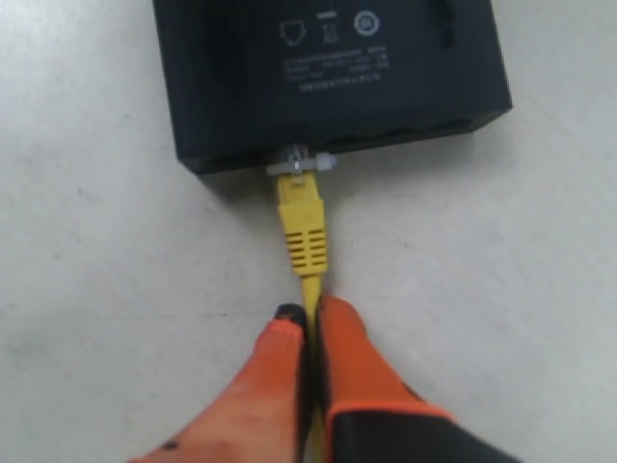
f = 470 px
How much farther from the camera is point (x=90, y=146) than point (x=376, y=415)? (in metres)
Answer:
0.061
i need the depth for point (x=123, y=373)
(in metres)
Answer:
0.125
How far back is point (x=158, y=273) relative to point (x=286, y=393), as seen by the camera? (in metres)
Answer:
0.051
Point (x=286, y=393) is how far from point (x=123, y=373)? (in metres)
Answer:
0.067
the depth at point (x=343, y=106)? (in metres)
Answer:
0.109
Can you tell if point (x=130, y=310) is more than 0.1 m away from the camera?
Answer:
Yep
